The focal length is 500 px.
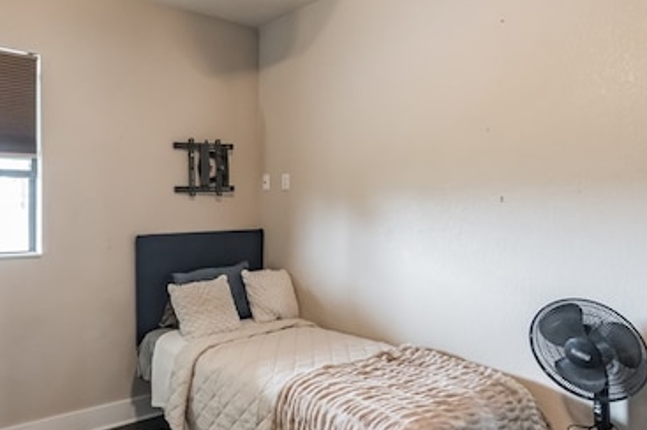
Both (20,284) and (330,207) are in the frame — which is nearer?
(20,284)

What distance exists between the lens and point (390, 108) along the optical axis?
3176 mm

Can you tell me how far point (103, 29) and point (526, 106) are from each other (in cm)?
253

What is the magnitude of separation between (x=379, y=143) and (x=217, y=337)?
156 cm

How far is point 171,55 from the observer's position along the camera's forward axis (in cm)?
344

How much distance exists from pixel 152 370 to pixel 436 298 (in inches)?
69.5

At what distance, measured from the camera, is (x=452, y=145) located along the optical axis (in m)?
2.91

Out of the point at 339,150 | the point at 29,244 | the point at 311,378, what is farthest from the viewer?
the point at 339,150

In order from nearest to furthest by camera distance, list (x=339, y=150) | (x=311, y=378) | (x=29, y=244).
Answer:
(x=311, y=378) < (x=29, y=244) < (x=339, y=150)

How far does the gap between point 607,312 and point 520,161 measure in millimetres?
790

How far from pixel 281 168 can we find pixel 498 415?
7.36ft

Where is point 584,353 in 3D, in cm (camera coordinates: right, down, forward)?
(97, 53, 215)

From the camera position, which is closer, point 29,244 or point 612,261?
point 612,261

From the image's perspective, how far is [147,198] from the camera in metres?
3.33

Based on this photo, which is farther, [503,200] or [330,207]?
[330,207]

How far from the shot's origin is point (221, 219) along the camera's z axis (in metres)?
3.78

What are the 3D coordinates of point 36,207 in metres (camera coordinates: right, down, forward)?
(-1.77, -0.05, 2.84)

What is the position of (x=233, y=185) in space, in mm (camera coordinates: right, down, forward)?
(-716, -228, 3844)

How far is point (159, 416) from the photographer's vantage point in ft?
11.0

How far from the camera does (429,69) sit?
9.79ft

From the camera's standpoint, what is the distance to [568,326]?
227 centimetres

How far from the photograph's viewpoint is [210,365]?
268 centimetres

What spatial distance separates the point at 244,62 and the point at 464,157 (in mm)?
1954
